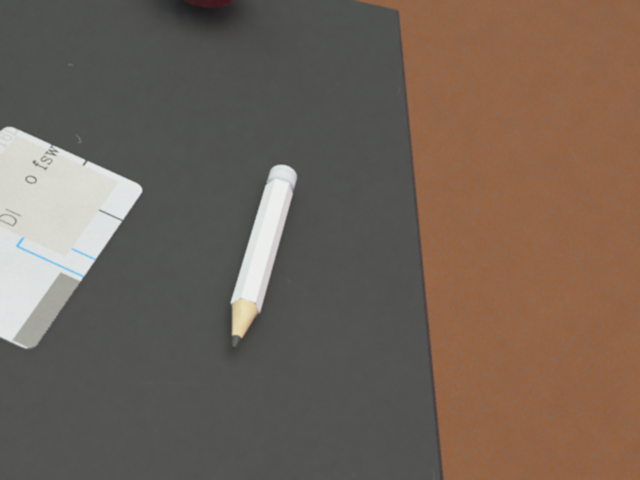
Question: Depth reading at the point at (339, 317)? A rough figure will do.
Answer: 0.48 meters.

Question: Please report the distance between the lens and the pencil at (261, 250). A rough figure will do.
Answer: 0.47 meters.

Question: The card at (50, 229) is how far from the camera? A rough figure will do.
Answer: 0.47 meters.

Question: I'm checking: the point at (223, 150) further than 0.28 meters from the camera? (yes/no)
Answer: Yes.

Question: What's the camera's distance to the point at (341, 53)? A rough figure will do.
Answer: 0.58 meters.

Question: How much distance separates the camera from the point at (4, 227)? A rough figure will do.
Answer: 0.46 meters.

